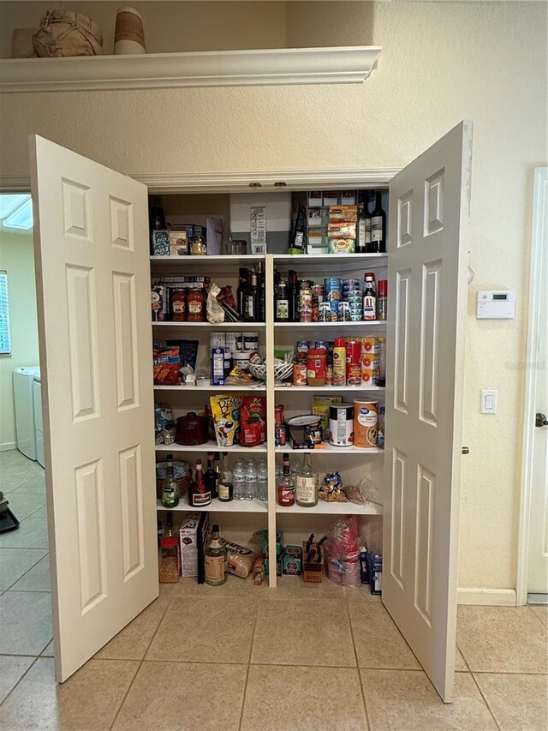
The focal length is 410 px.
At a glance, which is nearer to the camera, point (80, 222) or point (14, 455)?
point (80, 222)

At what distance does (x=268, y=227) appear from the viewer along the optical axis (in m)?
2.18

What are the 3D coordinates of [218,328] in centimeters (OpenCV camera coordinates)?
(-32, -21, 238)

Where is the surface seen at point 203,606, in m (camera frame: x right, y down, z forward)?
(-0.35, 1.20, 2.04)

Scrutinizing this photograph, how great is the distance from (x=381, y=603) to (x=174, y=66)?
274 centimetres

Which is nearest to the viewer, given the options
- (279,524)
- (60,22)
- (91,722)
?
(91,722)

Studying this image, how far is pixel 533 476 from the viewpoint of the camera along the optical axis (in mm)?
2012

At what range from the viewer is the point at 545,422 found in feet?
6.50

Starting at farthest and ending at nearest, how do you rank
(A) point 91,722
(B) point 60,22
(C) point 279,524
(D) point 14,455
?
(D) point 14,455 > (C) point 279,524 > (B) point 60,22 > (A) point 91,722

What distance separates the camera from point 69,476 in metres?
1.59

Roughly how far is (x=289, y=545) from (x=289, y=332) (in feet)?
4.18

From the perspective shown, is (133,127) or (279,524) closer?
(133,127)

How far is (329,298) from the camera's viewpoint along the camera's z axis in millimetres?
2129

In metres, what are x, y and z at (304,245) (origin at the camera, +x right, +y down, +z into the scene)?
(0.16, -0.63, 2.15)

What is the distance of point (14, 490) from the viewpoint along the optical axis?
3.64 m

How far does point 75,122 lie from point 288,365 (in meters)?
1.55

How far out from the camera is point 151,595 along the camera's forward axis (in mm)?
2062

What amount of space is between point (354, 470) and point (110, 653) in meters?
1.46

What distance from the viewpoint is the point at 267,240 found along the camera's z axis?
86.0 inches

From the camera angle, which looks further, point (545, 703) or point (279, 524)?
point (279, 524)

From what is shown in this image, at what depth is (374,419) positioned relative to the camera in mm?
2111

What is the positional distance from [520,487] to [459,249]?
4.23ft

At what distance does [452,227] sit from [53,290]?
1426 mm
